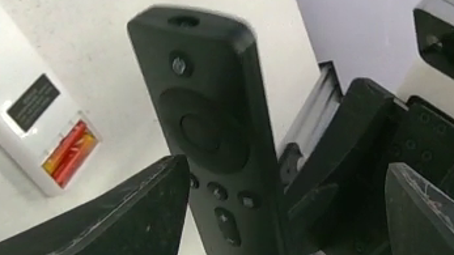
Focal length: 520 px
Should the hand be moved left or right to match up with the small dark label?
Left

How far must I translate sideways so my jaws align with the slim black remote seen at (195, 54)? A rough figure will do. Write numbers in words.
One inch to the left

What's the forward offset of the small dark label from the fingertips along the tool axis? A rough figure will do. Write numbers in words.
Five inches

